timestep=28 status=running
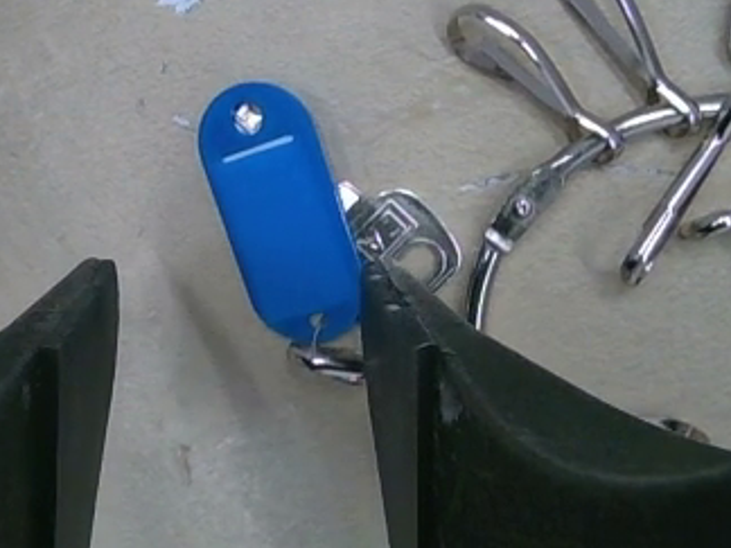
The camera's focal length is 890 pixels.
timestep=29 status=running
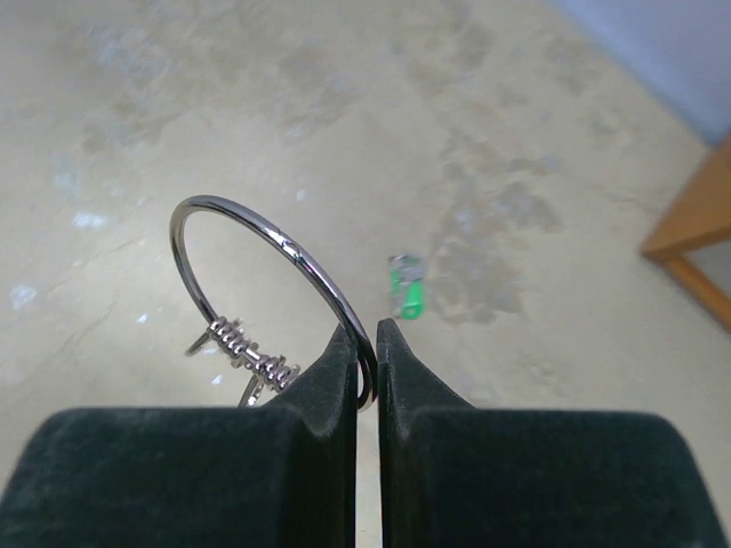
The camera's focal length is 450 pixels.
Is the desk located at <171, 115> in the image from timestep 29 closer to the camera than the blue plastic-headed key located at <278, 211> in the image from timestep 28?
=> No.
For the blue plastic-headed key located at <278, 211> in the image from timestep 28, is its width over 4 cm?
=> No.
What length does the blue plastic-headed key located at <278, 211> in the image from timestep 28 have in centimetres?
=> Around 5.0 cm.
